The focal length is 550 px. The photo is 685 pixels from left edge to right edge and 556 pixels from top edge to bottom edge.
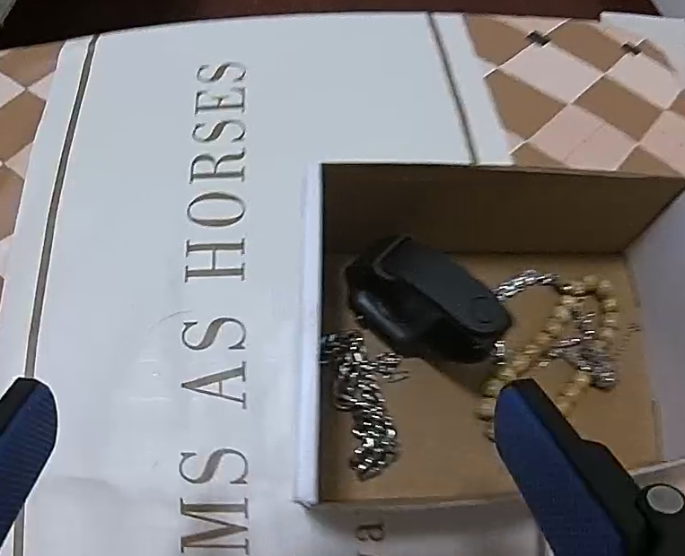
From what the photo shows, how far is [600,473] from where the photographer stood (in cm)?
8.3

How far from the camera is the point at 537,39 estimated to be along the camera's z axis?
338 mm

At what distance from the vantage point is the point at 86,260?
0.247m

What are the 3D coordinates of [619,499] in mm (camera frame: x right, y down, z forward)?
(45, 36, 76)

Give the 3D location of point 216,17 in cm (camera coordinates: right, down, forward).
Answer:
(-23.2, -49.6, 94.7)

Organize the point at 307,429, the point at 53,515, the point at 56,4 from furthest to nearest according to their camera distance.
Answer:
the point at 56,4, the point at 53,515, the point at 307,429

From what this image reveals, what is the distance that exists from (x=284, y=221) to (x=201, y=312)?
0.060 metres

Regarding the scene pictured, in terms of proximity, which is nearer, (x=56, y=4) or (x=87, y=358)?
(x=87, y=358)

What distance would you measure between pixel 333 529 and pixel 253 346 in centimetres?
8.7

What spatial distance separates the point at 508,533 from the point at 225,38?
1.033 ft

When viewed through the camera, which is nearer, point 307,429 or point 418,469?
point 307,429

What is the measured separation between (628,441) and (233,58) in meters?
0.303

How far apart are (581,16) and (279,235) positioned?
3.656 feet

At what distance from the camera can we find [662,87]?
332mm

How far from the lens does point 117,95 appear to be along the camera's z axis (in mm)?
290

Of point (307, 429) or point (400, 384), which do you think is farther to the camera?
point (400, 384)

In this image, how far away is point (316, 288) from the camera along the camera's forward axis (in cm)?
17.5

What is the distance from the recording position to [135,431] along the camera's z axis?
217 mm

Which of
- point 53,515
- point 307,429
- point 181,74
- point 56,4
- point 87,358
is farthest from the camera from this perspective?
point 56,4

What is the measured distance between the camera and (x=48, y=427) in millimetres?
101

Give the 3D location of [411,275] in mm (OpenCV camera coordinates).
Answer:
(26, -1, 202)

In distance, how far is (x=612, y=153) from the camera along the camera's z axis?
11.86 inches
